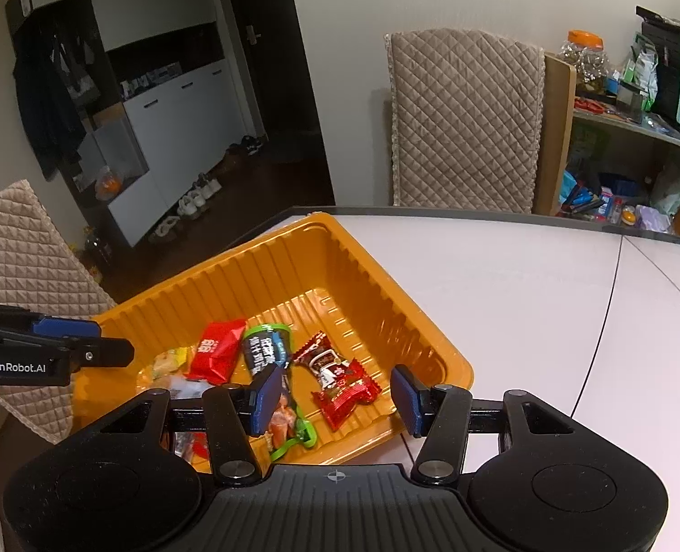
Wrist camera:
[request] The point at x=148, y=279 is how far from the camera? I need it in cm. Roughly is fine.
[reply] 169 cm.
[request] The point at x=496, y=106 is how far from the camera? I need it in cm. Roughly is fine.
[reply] 76 cm.
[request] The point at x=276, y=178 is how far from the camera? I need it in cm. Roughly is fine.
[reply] 229 cm.
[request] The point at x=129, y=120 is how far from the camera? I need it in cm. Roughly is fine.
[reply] 159 cm.
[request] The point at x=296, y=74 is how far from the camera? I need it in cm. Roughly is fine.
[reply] 242 cm.
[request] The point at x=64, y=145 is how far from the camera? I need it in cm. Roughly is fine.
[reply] 133 cm.
